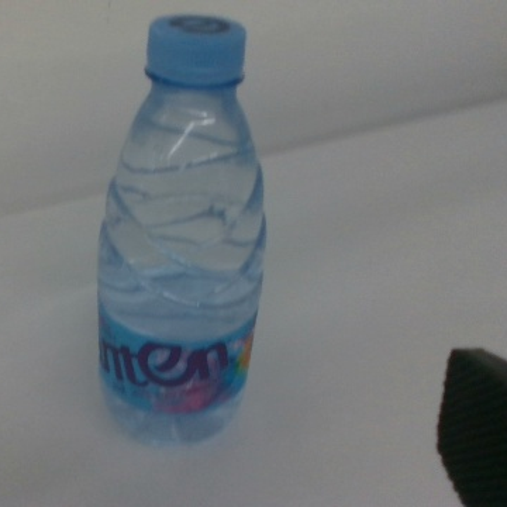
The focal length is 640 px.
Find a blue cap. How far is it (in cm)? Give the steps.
Position in the image: (196, 41)
Opposite edges: (146, 47), (243, 55)
Size in the image = √((243 - 146)² + (55 - 47)²) = 97 px
Physical size ≈ 3.0 cm
Depth = focal length × physical size / size in the image = 640 × 3.0 / 97 = 19.8 cm
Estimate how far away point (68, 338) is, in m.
0.319
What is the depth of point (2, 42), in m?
0.405
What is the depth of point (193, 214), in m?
0.217
